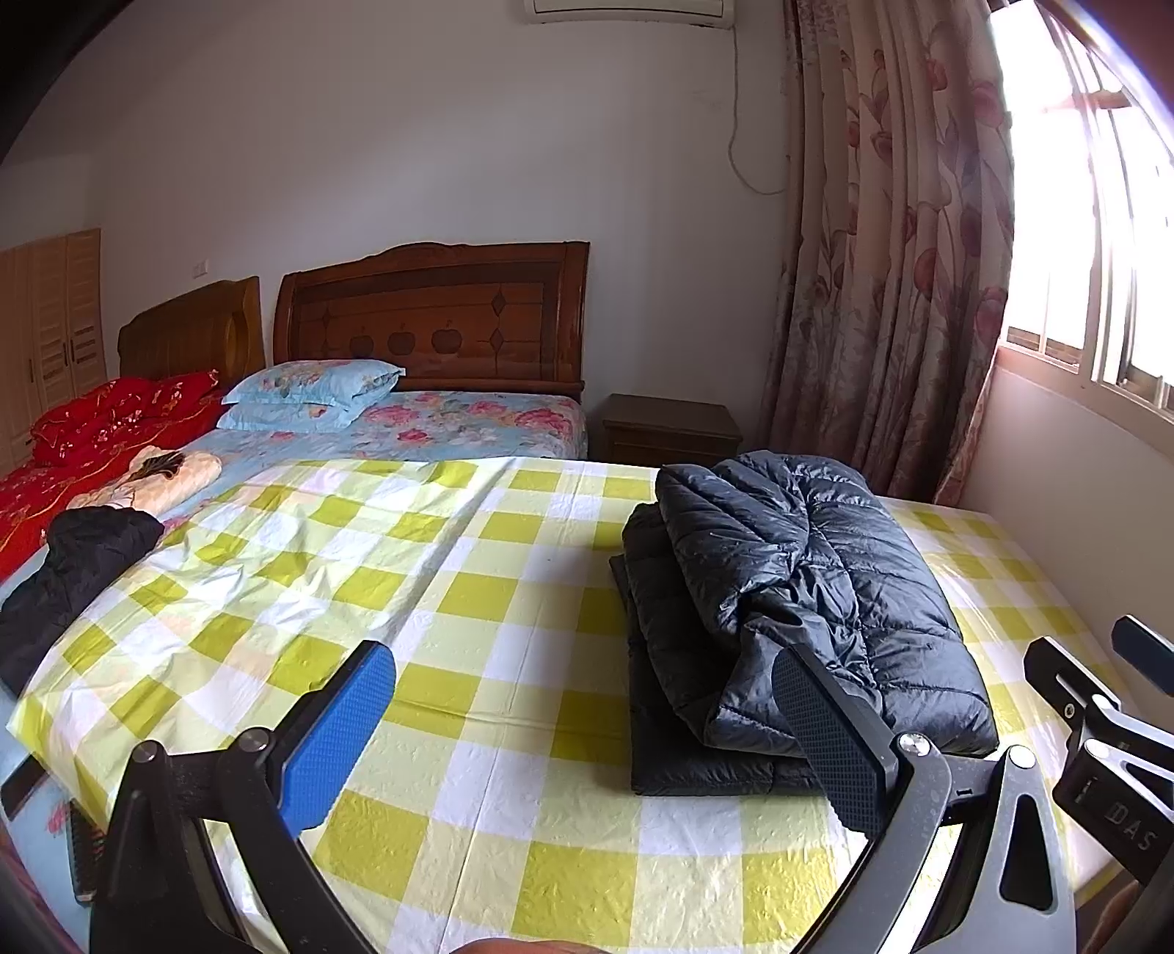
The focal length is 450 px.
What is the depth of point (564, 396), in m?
1.563
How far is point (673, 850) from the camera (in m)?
0.184
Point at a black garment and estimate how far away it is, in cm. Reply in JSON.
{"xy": [764, 551], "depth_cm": 25.2}
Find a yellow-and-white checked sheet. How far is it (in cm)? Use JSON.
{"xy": [486, 809], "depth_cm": 20.3}
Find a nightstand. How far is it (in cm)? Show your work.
Location: (650, 432)
Endpoints: (603, 427), (741, 439)
Apparent size = √((741 - 603)² + (439 - 427)²) = 139 px
Real size ≈ 42.7 cm
Distance = focal length · real size / apparent size = 450 · 42.7 / 139 = 138.2 cm
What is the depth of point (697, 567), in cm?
25.7
